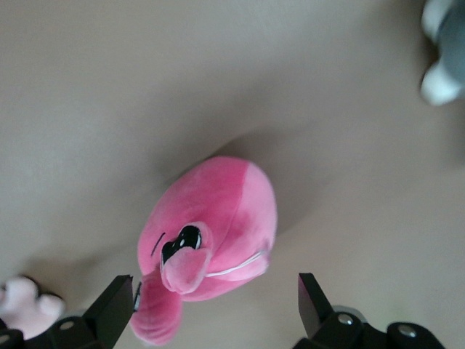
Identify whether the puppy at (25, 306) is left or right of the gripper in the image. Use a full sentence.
With respect to the fingers, the puppy at (25, 306) is located on the left.
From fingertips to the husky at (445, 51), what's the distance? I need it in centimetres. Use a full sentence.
Right now, the husky at (445, 51) is 30.8 cm from the gripper tips.
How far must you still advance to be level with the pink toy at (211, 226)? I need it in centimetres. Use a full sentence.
Depth-wise, along the approach, the pink toy at (211, 226) lies in front of the fingers by 8.5 cm.
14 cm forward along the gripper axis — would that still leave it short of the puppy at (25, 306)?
Yes.
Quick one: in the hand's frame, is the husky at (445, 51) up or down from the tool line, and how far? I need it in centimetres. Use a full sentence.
The up/down move of the end effector in its own frame that lines it up with the husky at (445, 51) is 16.9 cm up.
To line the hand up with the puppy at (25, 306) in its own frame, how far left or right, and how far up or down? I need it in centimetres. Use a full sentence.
The alignment correction needed for the puppy at (25, 306) in the end effector's frame is 31.3 cm to the left and 17.6 cm down.
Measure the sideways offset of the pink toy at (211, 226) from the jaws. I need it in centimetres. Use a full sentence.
The side offset from the fingertips to the pink toy at (211, 226) works out to 0.8 cm to the left.
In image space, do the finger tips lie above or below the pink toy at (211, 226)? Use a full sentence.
In the image, the finger tips are below the pink toy at (211, 226).
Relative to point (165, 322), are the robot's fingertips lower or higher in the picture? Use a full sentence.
The robot's fingertips are higher in the picture.
